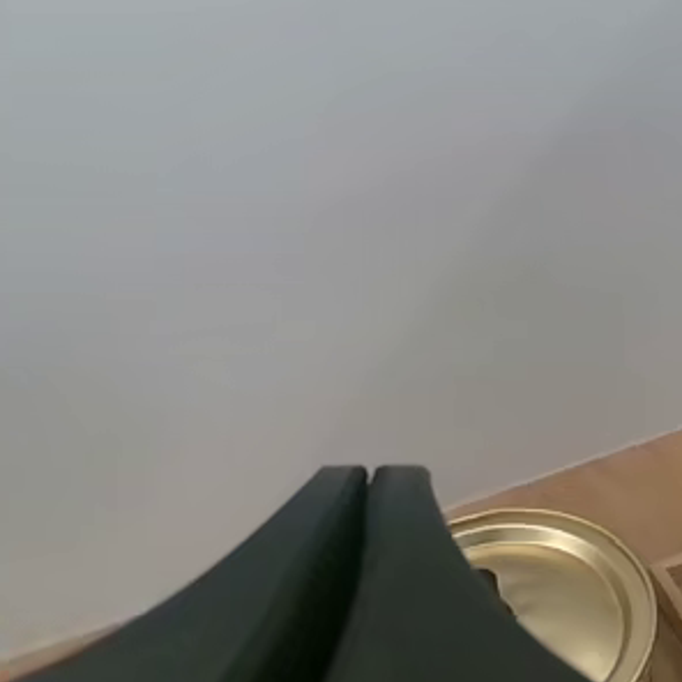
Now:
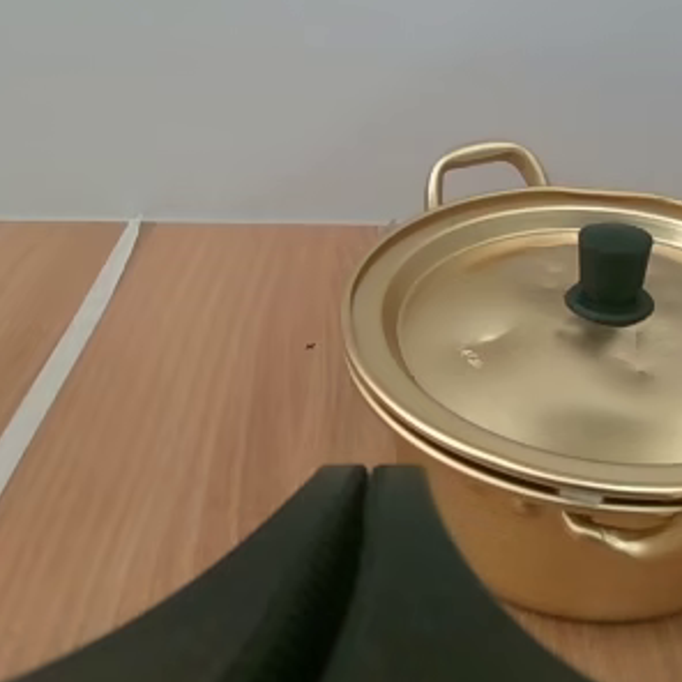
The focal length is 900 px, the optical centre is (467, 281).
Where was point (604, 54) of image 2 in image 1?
[445, 384]
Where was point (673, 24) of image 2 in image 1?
[486, 350]
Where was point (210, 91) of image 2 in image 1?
[173, 501]
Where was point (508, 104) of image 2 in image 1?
[390, 438]
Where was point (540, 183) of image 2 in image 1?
hidden
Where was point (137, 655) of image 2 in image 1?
on the gripper
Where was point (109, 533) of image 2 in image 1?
out of view
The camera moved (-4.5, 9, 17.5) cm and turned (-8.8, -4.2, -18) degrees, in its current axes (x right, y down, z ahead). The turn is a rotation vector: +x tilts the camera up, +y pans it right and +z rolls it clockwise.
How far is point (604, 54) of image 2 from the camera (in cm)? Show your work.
In image 1: (445, 384)
Lens distortion: small
With the camera's turn undone = (445, 384) rotated by (8.8, 4.2, 18) degrees = (501, 246)
Disparity in y = 246 - 54 = 192 px
Pixels from centre = 246 - 281 = -35 px
Depth = (focal length · move down - pixels from centre · move ahead) / disparity = (900 · 9 - (-35) · 17.5) / 192 = (8100 - (-612.5)) / 192 = 8712.5 / 192 = 45.4 cm
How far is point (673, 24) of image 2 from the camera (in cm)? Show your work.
In image 1: (486, 350)
Lens distortion: small
With the camera's turn undone = (486, 350) rotated by (8.8, 4.2, 18) degrees = (550, 227)
Disparity in y = 227 - 24 = 203 px
Pixels from centre = 227 - 281 = -54 px
Depth = (focal length · move down - pixels from centre · move ahead) / disparity = (900 · 9 - (-54) · 17.5) / 203 = (8100 - (-945)) / 203 = 9045 / 203 = 44.6 cm
